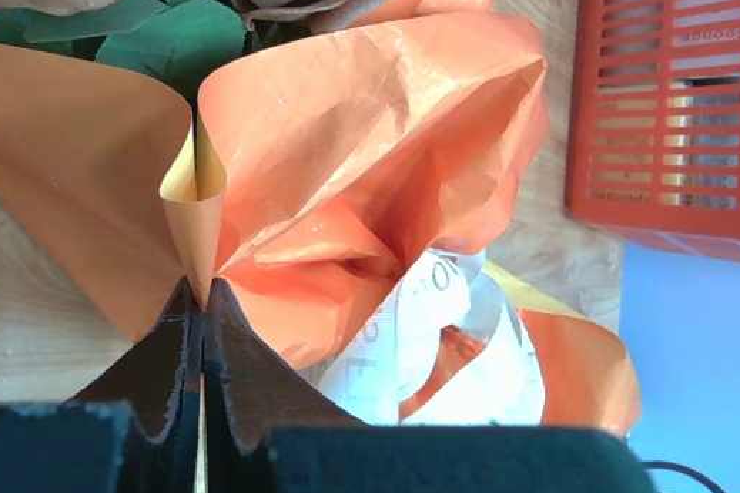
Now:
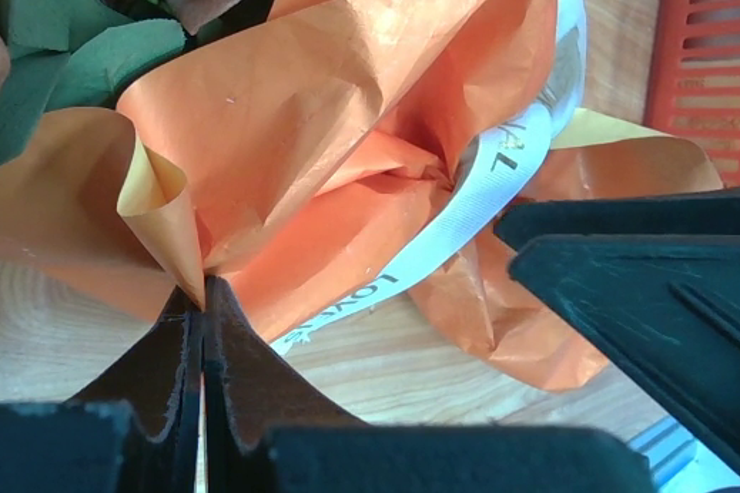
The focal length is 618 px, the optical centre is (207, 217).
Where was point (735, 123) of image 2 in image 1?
[645, 141]
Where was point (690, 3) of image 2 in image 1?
[602, 37]
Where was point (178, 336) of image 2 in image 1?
on the gripper
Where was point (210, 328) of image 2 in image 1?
on the gripper
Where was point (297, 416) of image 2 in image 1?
on the gripper
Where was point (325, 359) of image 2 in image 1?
hidden
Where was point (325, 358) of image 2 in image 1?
hidden
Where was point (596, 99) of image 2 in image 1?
hidden
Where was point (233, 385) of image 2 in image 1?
on the gripper
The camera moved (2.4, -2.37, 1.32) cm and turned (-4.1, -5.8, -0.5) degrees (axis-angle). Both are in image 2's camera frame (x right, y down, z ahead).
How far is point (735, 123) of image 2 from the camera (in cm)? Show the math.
Same point in image 1: (645, 141)
Lens distortion: too large to triangulate
Depth by eye ≈ 41.3 cm
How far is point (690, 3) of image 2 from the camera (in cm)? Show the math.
Same point in image 1: (602, 37)
Lens distortion: too large to triangulate
Depth by eye ≈ 44.0 cm
